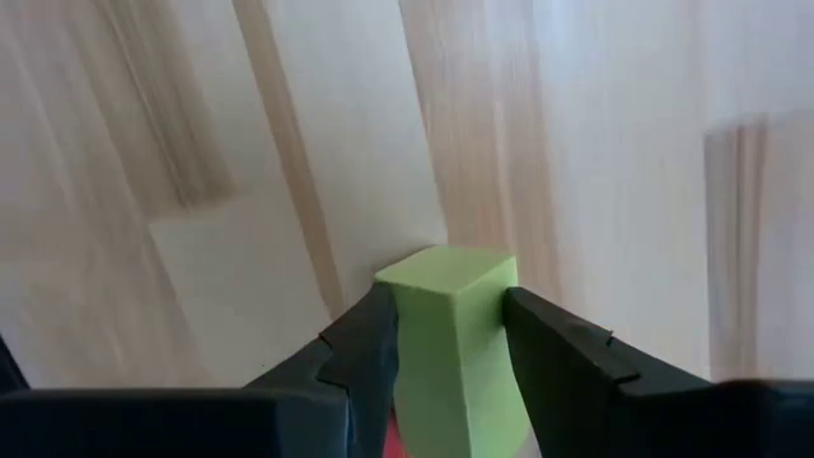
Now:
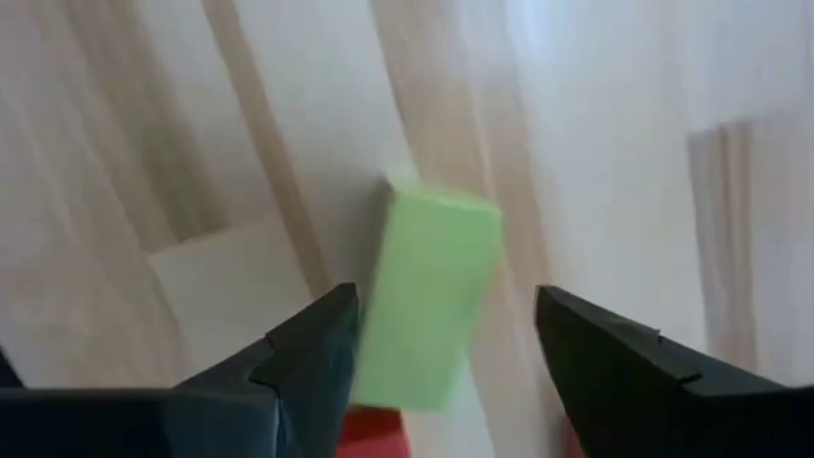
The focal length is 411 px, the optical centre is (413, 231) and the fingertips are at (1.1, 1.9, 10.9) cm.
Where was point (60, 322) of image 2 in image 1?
[55, 291]
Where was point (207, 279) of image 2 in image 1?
[209, 250]
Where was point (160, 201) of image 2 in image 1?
[163, 164]
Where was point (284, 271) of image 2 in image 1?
[288, 246]
